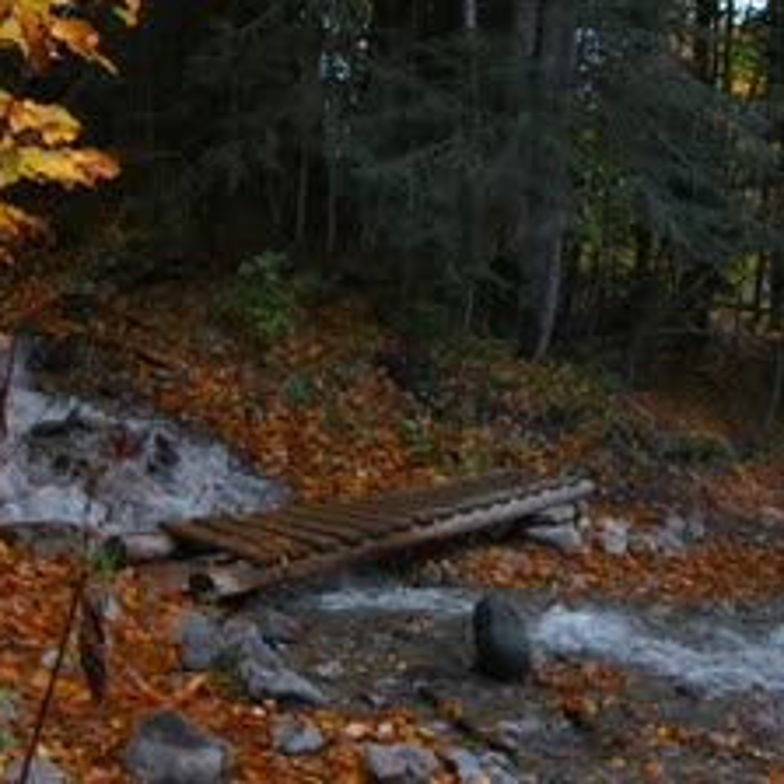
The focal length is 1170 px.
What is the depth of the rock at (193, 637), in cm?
583.8
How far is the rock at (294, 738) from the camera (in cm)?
509.8
